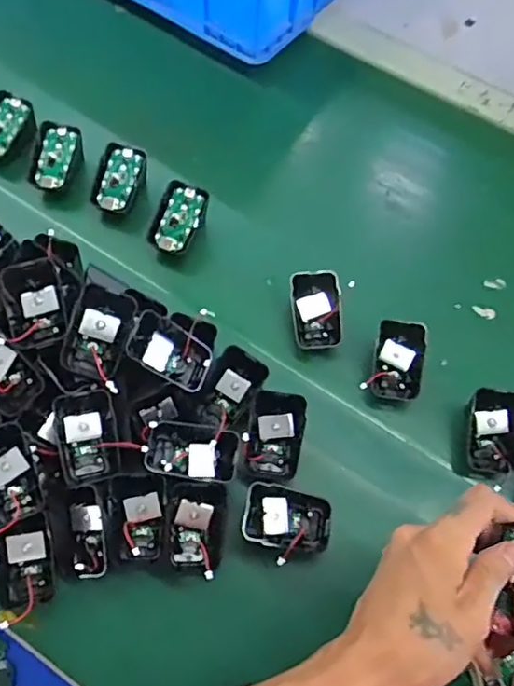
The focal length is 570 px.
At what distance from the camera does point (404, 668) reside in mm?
285

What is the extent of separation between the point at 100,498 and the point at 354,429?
22.0 cm

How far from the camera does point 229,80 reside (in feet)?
2.42

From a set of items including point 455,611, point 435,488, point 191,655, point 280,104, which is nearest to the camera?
point 455,611

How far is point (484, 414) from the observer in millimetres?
491

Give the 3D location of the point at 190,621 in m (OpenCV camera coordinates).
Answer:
(-0.051, 0.216, 0.434)

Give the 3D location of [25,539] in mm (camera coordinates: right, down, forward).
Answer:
(-176, 150, 433)

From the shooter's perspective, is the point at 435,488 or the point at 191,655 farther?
the point at 435,488

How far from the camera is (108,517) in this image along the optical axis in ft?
1.41

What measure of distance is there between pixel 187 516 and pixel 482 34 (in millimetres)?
806

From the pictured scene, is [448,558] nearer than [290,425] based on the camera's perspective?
Yes

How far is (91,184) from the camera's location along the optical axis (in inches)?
23.46

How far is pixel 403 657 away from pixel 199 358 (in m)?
0.28

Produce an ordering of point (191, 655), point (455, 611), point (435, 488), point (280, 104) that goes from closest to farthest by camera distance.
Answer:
point (455, 611) < point (191, 655) < point (435, 488) < point (280, 104)

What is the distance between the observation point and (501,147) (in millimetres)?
673

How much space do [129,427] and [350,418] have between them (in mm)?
189

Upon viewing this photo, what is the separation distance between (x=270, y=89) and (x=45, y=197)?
30.5 centimetres

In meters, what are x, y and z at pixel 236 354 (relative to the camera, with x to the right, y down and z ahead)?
(-0.017, 0.010, 0.476)

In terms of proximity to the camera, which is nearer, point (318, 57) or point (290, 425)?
point (290, 425)

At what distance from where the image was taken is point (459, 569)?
0.31 metres

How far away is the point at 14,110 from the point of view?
61.5cm

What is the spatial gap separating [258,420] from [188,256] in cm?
20.5

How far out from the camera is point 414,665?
285 mm
